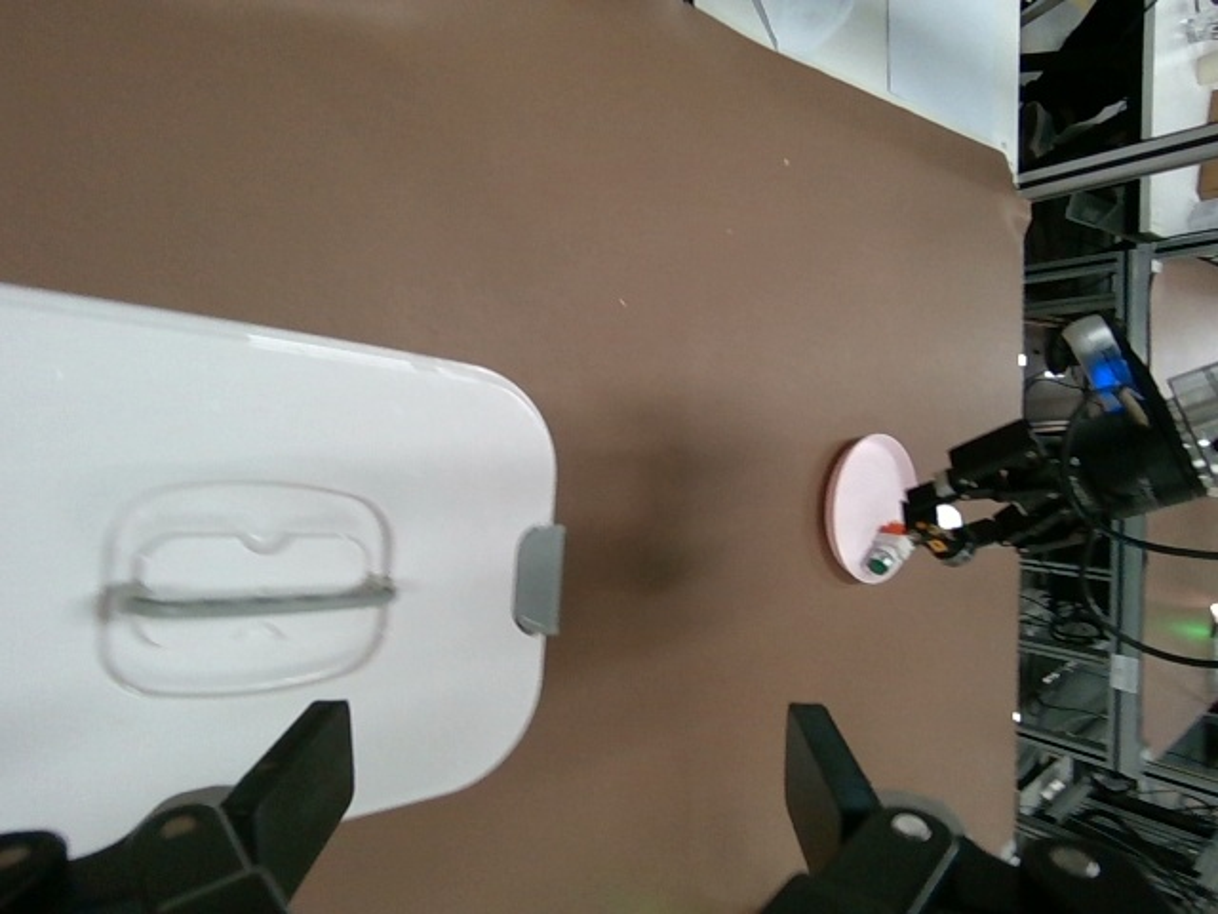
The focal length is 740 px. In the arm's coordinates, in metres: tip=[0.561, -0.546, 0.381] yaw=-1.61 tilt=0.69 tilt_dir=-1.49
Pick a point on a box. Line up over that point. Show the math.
Box: pixel (250, 572)
Where the gripper would land: (284, 600)
Error right in the image ≈ -0.014 m
Error up in the image ≈ 0.013 m
Image right, in the arm's axes = (cos(yaw), sin(yaw)) = (cos(-1.61), sin(-1.61)) = (-0.039, -0.999)
Image up, in the arm's axes = (-sin(yaw), cos(yaw)) = (0.999, -0.039)
Move = error right × image right + error up × image up = -0.014 × (-0.039, -0.999) + 0.013 × (0.999, -0.039) = (0.014, 0.013) m
Target = tip + move = (0.561, -0.546) + (0.014, 0.013) = (0.575, -0.533) m
Distance to move = √(0.014² + 0.013²) = 0.019 m
Lined up to begin with (within 0.02 m)? 0.019 < 0.02, so yes
